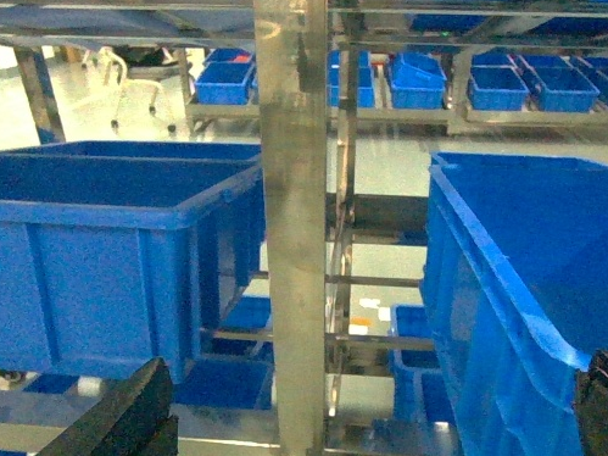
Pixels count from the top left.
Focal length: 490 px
In this image, the depth of the steel upright post at pixel [295, 242] is roughly 31.4 centimetres.
Looking through the camera, the spot at [400, 239] is about 114.7 centimetres away.
From the lens, the spot at [82, 338] is about 46.9 centimetres away.
A string stretched from the steel upright post at pixel [295, 242] to the spot at [82, 338] would measure 27.1 centimetres.
Straight-line distance, the spot at [323, 196] to the spot at [498, 262]: 13.6 centimetres.
Taking depth into account, the spot at [91, 255] and the spot at [189, 233] are 8.5 centimetres apart.
